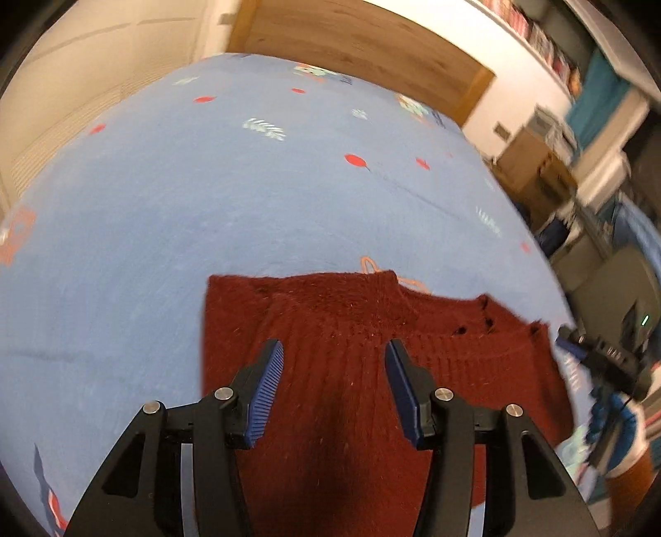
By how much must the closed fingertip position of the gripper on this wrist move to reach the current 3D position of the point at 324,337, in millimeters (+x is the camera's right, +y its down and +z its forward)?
(-7, 21, 102)

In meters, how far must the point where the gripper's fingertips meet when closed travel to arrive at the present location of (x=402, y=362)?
0.045

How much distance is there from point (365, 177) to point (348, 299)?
0.297 metres

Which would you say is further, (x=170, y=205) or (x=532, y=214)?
(x=532, y=214)

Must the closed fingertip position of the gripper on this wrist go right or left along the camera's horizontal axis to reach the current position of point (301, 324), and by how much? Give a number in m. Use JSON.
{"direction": "left", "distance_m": 0.028}

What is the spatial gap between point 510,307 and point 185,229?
22.51 inches

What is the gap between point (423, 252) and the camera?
1.295 feet

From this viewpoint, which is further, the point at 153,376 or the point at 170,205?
the point at 170,205

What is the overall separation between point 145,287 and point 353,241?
0.268 m

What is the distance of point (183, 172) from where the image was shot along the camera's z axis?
0.312 metres

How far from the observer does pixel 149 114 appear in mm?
382

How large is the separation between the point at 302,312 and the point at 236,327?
0.213 ft

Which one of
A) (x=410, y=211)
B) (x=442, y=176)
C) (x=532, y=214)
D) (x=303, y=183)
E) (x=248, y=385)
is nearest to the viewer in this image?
(x=248, y=385)

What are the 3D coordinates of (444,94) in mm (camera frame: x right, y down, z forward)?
(719, -1169, 1184)

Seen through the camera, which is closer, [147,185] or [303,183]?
[147,185]

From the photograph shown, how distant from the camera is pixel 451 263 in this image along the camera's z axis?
41.3cm

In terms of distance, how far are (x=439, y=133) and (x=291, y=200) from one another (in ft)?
3.645

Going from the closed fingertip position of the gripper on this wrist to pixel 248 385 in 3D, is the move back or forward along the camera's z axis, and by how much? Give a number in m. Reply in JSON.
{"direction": "back", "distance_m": 0.050}

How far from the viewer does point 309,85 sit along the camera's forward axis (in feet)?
2.558

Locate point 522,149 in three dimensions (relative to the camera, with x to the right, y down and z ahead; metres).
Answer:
(1.353, -0.912, 1.245)

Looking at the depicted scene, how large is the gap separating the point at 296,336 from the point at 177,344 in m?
0.114

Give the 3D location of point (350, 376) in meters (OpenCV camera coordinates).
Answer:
(0.016, 0.089, 0.216)

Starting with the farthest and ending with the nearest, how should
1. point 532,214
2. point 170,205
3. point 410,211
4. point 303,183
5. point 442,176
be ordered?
point 532,214 → point 442,176 → point 410,211 → point 303,183 → point 170,205

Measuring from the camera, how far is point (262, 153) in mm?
396

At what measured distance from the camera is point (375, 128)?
683mm

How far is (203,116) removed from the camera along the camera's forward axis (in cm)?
42.1

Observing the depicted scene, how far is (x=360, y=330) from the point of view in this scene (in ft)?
0.823
